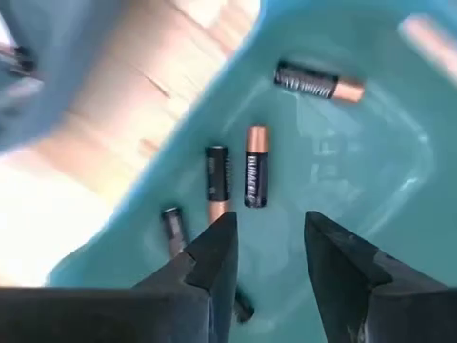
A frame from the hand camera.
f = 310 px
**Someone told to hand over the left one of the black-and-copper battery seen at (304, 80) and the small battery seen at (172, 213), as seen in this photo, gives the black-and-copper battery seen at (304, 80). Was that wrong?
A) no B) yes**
B)

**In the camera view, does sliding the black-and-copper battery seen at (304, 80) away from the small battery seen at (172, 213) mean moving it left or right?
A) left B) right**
B)

